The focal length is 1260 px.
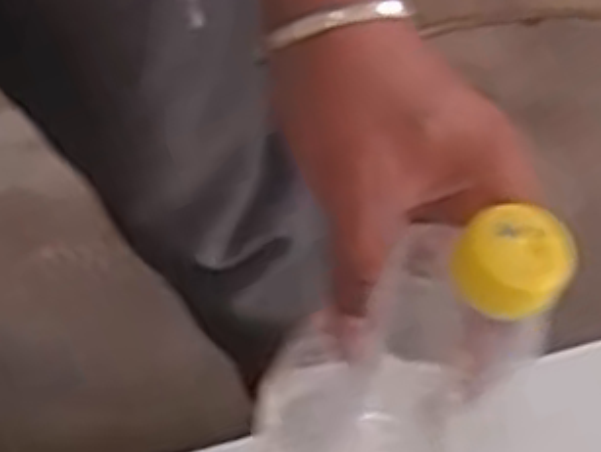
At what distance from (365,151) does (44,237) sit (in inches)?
29.09

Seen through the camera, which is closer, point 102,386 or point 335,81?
point 335,81

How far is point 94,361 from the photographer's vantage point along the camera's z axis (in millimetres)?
1040

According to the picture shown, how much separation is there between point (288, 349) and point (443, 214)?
0.335 ft

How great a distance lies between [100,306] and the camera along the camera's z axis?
1.07 meters

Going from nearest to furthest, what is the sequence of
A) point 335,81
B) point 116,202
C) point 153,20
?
point 335,81 → point 153,20 → point 116,202

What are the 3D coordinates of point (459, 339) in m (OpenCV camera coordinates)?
(0.060, 0.043, 0.483)

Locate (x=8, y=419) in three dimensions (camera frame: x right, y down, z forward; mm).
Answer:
(-234, 156, 1012)

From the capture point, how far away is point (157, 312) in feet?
3.48

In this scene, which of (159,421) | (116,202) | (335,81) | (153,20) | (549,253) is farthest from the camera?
(159,421)

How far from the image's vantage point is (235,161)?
0.64 meters

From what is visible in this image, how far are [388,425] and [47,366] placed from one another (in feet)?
1.94

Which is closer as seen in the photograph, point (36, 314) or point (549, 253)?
point (549, 253)

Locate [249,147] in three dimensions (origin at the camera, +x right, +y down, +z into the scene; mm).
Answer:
(-26, -40, 644)

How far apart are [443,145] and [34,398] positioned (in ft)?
2.19

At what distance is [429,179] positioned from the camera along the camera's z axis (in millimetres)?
434

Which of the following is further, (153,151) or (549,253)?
(153,151)

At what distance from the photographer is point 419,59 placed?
17.62 inches

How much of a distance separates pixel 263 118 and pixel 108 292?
0.47m

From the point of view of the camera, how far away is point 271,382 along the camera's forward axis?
51.2cm

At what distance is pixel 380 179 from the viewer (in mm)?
436

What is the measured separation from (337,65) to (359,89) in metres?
0.01

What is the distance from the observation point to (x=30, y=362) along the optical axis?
1.05 metres
